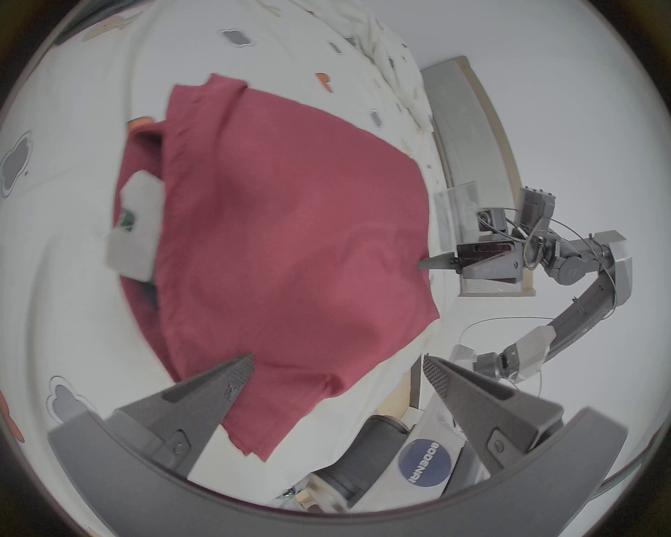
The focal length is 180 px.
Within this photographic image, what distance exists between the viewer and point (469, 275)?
14.4cm

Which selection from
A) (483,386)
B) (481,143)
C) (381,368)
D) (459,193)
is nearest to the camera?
(483,386)

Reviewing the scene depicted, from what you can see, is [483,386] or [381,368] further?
[381,368]

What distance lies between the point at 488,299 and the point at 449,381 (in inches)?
38.64

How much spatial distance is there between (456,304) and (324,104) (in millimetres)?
888

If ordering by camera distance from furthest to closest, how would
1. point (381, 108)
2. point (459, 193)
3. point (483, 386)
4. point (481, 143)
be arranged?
point (481, 143)
point (459, 193)
point (381, 108)
point (483, 386)

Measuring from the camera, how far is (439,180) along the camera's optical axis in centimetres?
69.4

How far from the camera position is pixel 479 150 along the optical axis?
0.680 m

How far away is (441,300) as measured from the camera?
1.784ft

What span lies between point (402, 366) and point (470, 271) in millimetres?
248

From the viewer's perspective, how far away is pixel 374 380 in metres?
0.234

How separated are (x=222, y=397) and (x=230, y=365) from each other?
1.5 centimetres

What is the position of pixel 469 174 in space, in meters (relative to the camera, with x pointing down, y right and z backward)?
(-0.500, 0.705, -0.748)

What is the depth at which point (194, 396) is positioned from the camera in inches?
1.71

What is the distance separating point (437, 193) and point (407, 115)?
0.954 feet

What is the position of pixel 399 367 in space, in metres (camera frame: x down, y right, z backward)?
(0.181, 0.118, -0.299)

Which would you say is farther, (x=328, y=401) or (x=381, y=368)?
(x=381, y=368)

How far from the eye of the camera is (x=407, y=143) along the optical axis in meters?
0.414

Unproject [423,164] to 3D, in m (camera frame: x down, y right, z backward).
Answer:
(-0.338, 0.282, -0.496)

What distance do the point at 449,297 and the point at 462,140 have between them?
0.845 meters

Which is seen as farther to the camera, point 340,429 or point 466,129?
point 466,129

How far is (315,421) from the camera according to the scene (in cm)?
15.3

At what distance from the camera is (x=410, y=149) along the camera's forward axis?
1.385 feet
